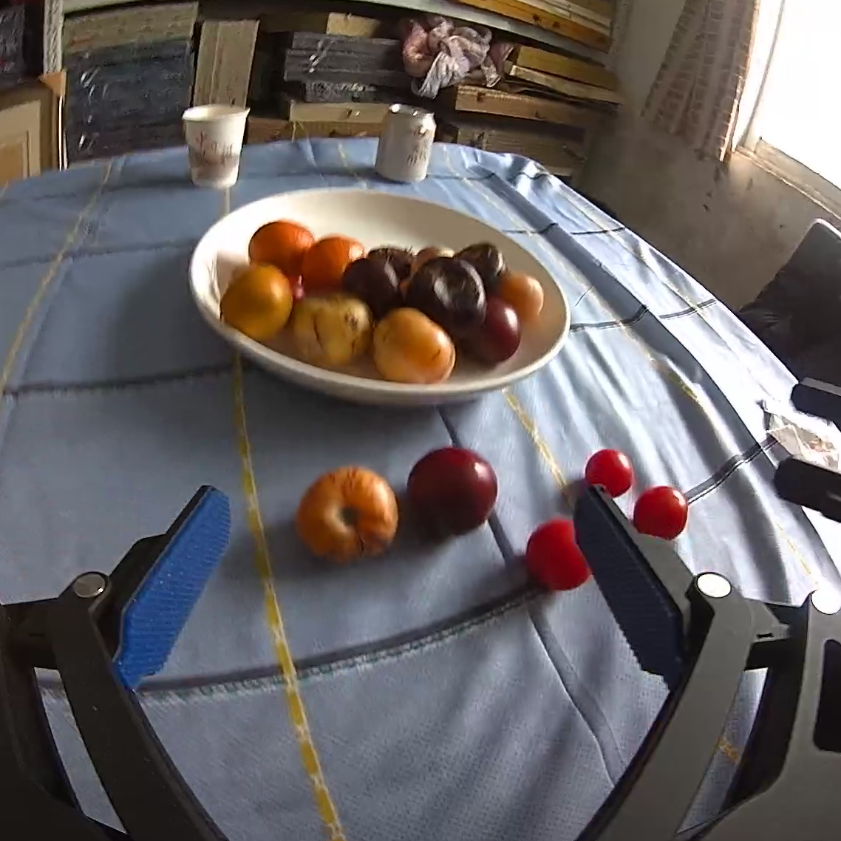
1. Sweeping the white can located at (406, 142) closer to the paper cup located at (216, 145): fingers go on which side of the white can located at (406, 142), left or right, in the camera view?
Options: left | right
right
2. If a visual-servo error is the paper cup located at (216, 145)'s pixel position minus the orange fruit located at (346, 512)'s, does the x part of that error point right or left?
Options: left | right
left
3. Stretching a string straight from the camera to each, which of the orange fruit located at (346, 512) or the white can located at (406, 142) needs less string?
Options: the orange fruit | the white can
the orange fruit
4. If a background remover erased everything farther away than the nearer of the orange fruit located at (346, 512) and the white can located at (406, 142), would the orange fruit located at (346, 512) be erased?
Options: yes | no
no
